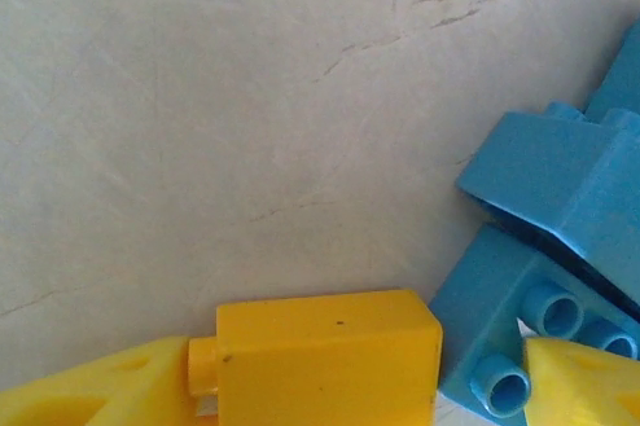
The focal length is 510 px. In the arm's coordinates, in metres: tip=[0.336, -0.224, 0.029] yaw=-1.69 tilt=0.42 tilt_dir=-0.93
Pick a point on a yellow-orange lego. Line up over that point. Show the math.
Yellow-orange lego: pixel (324, 385)
Going straight down, the gripper lands at: (359, 365)
Offset right in the image ≈ -0.007 m
Offset up in the image ≈ 0.000 m
Image right, in the arm's axes = (cos(yaw), sin(yaw)) = (cos(-1.69), sin(-1.69)) = (-0.119, -0.993)
Image up, in the arm's axes = (-sin(yaw), cos(yaw)) = (0.993, -0.119)
Move = offset right · image right + offset up · image up = -0.007 · (-0.119, -0.993) + 0.000 · (0.993, -0.119) = (0.001, 0.007) m
Goal = tip + move = (0.336, -0.224) + (0.001, 0.007) = (0.337, -0.217) m
Distance to move = √(0.001² + 0.007²) = 0.007 m
Lined up before moving (within 0.02 m)? 0.007 < 0.02, so yes
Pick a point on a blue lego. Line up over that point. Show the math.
Blue lego: pixel (482, 307)
Going straight down, the gripper lands at: (359, 365)
Offset right in the image ≈ 0.024 m
Offset up in the image ≈ 0.009 m
Image right, in the arm's axes = (cos(yaw), sin(yaw)) = (cos(-1.69), sin(-1.69)) = (-0.119, -0.993)
Image up, in the arm's axes = (-sin(yaw), cos(yaw)) = (0.993, -0.119)
Move = offset right · image right + offset up · image up = 0.024 · (-0.119, -0.993) + 0.009 · (0.993, -0.119) = (0.006, -0.025) m
Goal = tip + move = (0.336, -0.224) + (0.006, -0.025) = (0.342, -0.249) m
Distance to move = √(0.006² + (-0.025)²) = 0.026 m
Lined up before moving (within 0.02 m)? 0.026 ≥ 0.02, so no
